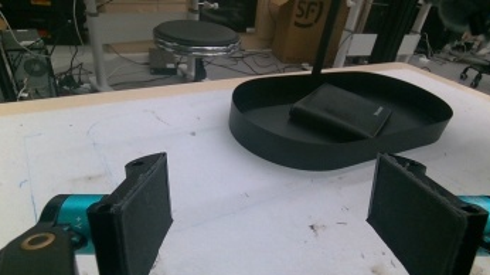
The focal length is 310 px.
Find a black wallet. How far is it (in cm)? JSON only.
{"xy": [334, 111], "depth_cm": 36.0}
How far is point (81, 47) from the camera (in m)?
2.12
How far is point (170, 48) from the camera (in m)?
1.04
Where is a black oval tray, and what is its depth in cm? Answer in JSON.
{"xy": [299, 148], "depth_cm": 27.4}
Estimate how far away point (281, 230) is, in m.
0.22
